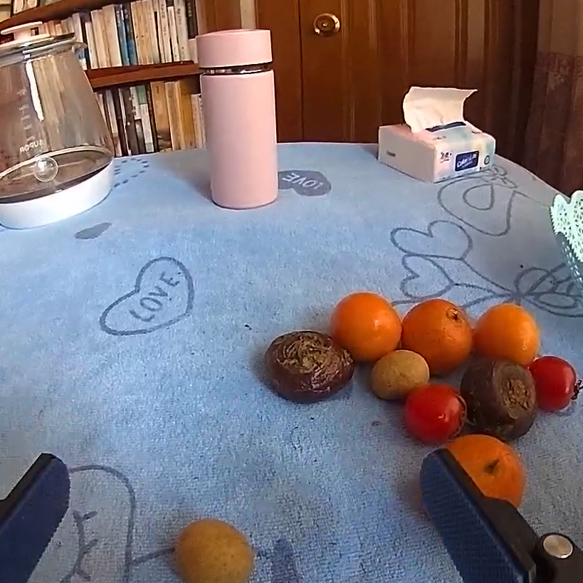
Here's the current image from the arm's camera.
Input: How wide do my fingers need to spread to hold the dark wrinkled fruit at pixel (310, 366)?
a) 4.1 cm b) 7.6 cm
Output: a)
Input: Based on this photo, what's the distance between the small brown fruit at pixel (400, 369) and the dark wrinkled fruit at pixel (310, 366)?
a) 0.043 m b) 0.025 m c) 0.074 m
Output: a)
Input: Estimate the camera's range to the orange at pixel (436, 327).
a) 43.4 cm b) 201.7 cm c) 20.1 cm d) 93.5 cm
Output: c)
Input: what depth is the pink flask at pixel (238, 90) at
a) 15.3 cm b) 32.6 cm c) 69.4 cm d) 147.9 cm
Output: b)
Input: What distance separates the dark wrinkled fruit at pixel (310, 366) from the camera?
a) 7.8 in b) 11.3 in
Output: a)
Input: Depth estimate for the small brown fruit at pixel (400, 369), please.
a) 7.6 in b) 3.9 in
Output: a)
